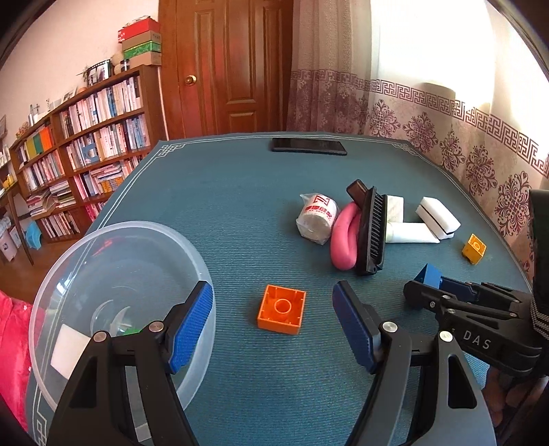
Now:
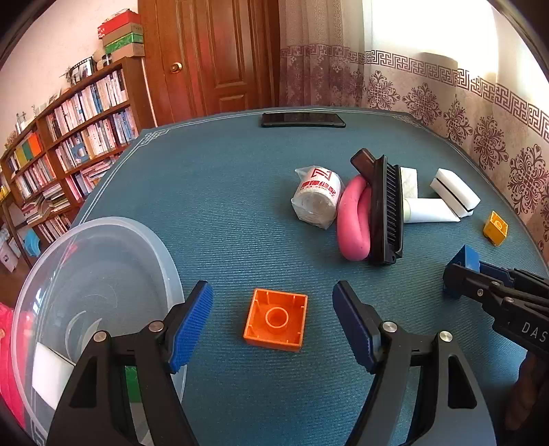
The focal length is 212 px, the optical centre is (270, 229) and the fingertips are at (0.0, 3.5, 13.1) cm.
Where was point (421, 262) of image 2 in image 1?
[398, 274]
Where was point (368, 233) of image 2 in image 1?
[355, 249]
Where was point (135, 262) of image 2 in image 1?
[164, 260]
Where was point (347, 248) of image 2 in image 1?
[337, 260]
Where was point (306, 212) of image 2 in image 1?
[307, 230]
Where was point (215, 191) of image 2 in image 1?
[230, 207]
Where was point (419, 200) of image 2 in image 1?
[402, 224]
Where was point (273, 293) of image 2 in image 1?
[280, 289]
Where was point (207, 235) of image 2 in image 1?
[225, 244]
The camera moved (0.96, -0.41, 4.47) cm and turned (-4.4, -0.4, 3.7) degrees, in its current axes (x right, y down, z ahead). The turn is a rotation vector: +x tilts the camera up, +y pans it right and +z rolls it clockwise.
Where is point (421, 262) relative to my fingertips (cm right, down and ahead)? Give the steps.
In image 1: (398, 274)
Lens distortion: too large to triangulate
Depth by eye: about 14.8 cm
Right of the camera: about 13.2 cm
Down from the camera: about 2.9 cm
From the fingertips = (right, down, depth) - fingertips = (13.2, 2.9, 14.8) - (0.0, 3.5, 13.1) = (13.2, -0.6, 1.7) cm
If I closed now, would that point be between the fingertips? no
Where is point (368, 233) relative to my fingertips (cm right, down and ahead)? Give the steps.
In image 1: (355, 249)
Lens distortion: too large to triangulate
Depth by eye: about 15.1 cm
Right of the camera: about 7.6 cm
Down from the camera: about 0.3 cm
From the fingertips = (right, down, depth) - fingertips = (7.6, 0.3, 15.1) - (0.0, 3.5, 13.1) = (7.6, -3.2, 2.0) cm
If I closed now, would that point be between the fingertips? no
